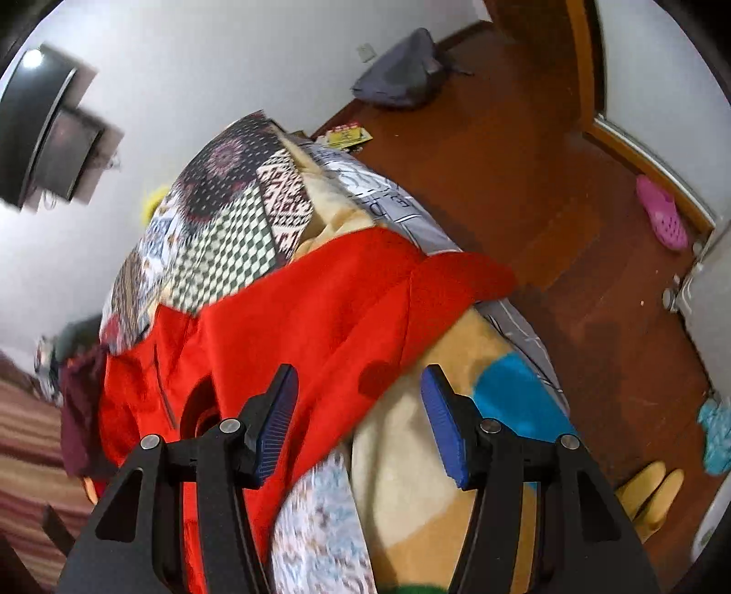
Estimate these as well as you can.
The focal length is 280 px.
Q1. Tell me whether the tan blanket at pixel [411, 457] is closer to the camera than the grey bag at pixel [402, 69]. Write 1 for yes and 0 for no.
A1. 1

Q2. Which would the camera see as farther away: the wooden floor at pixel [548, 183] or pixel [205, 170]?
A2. wooden floor at pixel [548, 183]

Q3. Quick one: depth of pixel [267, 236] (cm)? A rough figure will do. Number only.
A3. 37

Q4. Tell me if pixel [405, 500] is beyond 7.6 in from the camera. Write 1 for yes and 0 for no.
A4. 0

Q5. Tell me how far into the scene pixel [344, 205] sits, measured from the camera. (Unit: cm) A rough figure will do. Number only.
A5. 34

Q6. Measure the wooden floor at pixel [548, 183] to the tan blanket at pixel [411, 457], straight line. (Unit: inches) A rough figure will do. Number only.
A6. 34

